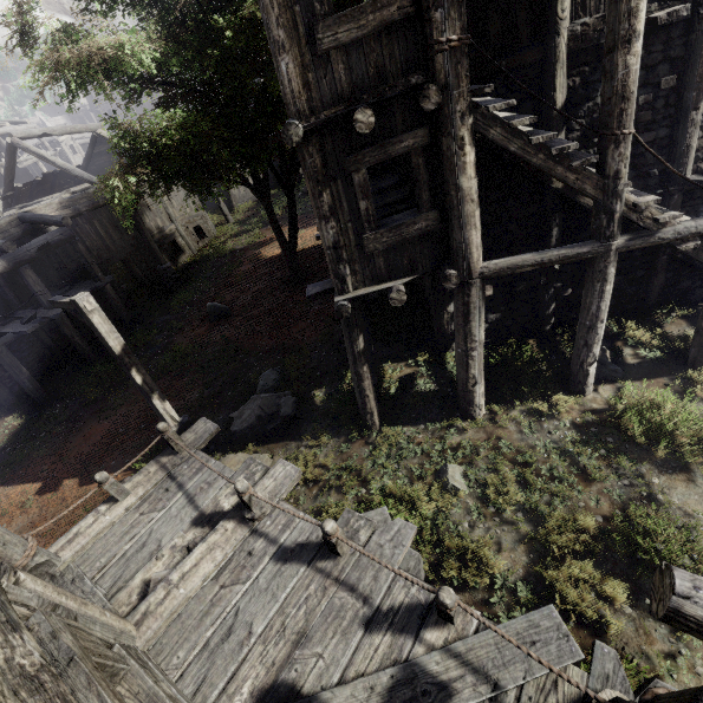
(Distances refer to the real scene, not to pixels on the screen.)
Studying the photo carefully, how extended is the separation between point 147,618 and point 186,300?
15.8 m

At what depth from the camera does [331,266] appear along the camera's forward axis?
22.2ft

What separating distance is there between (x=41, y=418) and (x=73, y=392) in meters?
1.33

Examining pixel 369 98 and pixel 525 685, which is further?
pixel 369 98

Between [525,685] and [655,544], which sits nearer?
[525,685]

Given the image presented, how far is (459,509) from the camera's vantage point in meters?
6.97

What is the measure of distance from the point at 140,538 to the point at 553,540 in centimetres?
658

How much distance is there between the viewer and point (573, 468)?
7009 mm

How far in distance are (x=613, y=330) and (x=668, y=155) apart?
3853 mm

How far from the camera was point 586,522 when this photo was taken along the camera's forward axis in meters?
6.19

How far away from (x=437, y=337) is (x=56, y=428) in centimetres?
1297

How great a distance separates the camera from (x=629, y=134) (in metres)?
5.51

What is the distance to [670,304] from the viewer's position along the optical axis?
947cm

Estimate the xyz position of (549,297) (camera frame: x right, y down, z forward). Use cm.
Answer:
(483, -132, 923)

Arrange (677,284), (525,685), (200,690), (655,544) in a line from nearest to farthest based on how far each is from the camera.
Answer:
(525,685) < (200,690) < (655,544) < (677,284)

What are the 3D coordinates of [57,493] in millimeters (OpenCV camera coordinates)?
(-8093, 3899, 10366)

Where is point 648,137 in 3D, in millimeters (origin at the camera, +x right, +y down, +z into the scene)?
(5835, -4209, 7471)

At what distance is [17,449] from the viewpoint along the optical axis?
485 inches

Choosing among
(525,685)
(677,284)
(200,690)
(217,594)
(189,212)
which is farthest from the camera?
(189,212)

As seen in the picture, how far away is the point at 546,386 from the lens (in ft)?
28.0

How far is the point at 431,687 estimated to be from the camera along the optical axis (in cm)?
372

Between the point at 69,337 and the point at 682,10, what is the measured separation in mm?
19429

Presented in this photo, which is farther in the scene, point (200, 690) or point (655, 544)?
point (655, 544)
